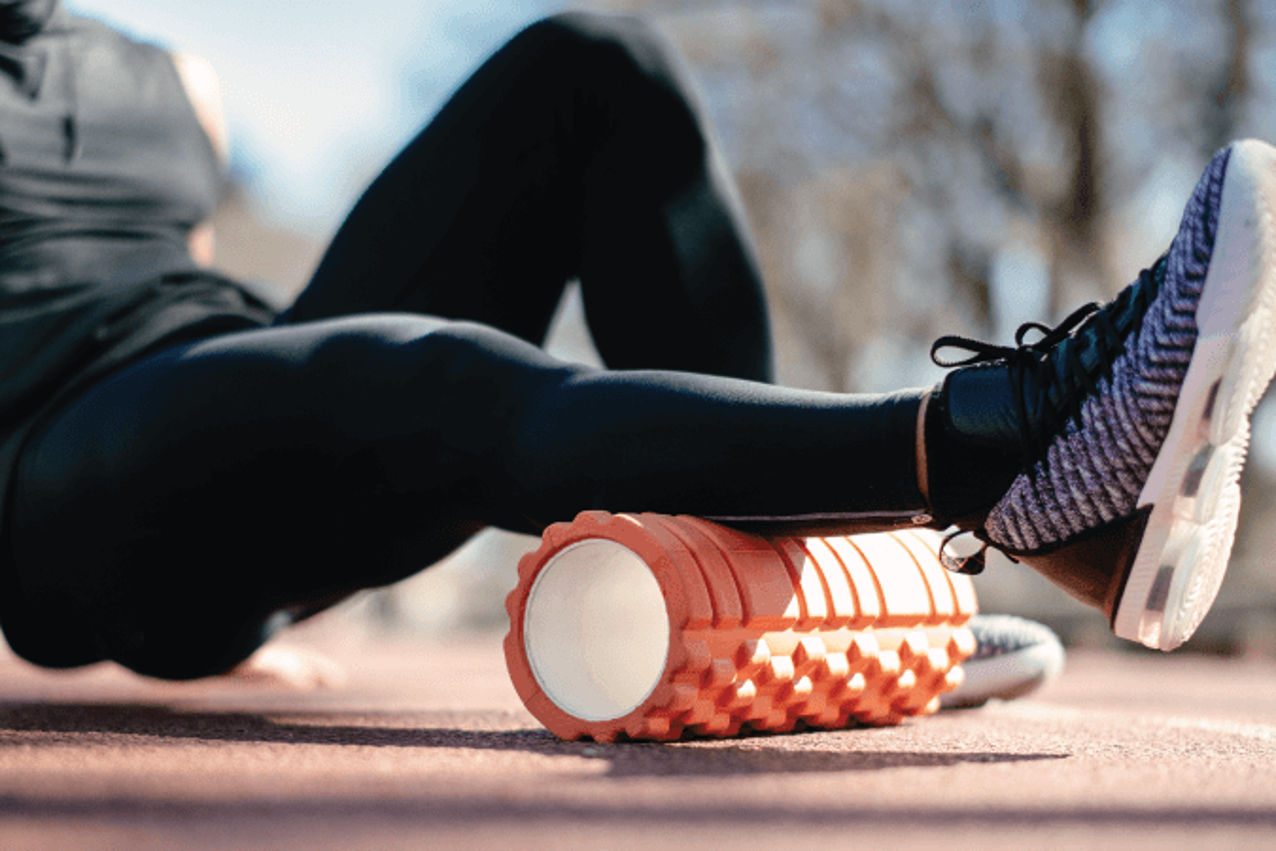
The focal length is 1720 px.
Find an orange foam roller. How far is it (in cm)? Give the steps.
Position in the image: (730, 628)
Opposite edges: (511, 628), (968, 632)
Apparent size = sqrt((968 - 511)^2 + (632 - 628)^2) = 457 px
Real size: about 29.1 cm
Distance = focal length * real size / apparent size = 1720 * 29.1 / 457 = 109.5 cm
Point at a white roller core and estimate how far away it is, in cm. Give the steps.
Position in the image: (596, 630)
Opposite edges: (592, 541), (600, 719)
Apparent size = sqrt((600 - 592)^2 + (719 - 541)^2) = 178 px
Real size: about 11.5 cm
Distance = focal length * real size / apparent size = 1720 * 11.5 / 178 = 111.1 cm
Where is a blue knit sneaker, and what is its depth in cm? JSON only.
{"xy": [1137, 409], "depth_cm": 93.9}
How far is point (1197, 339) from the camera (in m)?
0.931
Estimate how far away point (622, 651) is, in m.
1.132
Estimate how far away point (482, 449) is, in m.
1.070
